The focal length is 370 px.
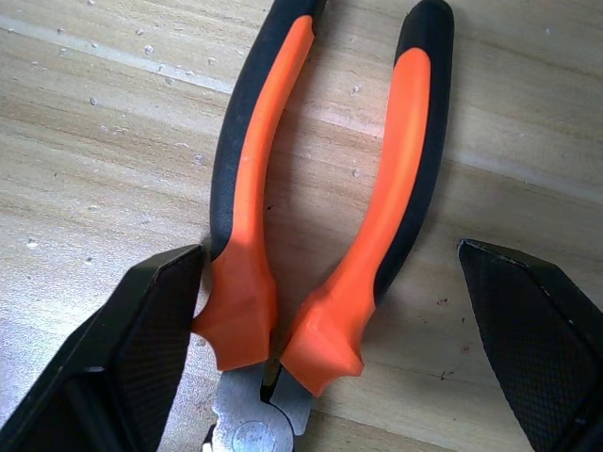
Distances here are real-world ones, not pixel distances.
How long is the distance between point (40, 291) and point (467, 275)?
0.384ft

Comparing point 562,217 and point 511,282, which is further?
point 562,217

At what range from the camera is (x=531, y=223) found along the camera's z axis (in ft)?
0.352

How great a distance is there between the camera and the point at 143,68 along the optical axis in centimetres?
10.7

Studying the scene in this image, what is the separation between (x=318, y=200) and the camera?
104 millimetres

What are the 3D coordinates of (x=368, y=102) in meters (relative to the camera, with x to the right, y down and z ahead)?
(0.020, -0.035, 0.108)

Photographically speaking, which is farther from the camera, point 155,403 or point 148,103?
point 148,103

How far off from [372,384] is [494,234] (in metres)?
0.055

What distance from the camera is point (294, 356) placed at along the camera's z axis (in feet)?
0.288

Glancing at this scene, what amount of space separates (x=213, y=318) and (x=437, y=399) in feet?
0.224

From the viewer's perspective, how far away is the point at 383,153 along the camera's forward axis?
0.097 metres

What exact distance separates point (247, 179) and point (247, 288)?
0.027 meters

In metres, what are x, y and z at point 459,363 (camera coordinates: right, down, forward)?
(0.046, 0.041, 0.105)

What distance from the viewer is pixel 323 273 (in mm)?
104

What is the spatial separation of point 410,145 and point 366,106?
0.078 ft

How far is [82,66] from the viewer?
0.106m

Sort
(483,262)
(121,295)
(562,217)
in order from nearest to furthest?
(121,295), (483,262), (562,217)

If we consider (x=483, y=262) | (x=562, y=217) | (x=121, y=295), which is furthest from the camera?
(x=562, y=217)

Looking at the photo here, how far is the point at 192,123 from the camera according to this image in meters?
0.106

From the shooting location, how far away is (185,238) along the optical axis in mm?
106

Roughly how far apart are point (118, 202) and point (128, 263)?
0.017m

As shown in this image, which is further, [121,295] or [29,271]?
[29,271]

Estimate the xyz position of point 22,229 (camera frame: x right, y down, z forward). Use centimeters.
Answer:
(-7.8, 0.2, 10.2)
